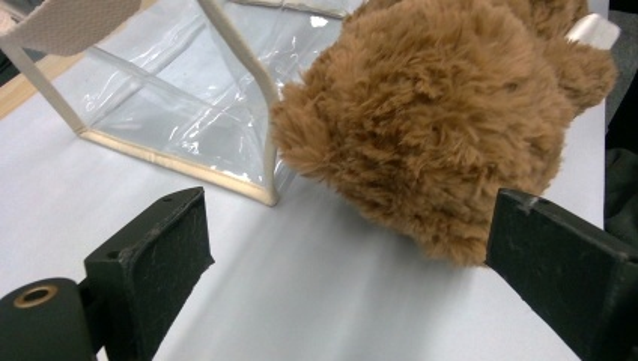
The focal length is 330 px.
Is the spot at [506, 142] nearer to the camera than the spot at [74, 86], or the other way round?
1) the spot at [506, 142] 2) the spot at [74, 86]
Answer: 1
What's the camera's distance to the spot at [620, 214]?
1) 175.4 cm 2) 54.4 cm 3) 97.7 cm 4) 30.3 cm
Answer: 4
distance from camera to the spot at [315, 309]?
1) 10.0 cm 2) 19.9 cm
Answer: 2
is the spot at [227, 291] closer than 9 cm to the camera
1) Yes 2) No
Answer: 2
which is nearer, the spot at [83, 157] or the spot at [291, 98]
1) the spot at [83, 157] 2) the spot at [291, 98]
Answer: 2
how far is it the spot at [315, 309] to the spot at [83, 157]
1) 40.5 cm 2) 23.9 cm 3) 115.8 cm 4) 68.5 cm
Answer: 2
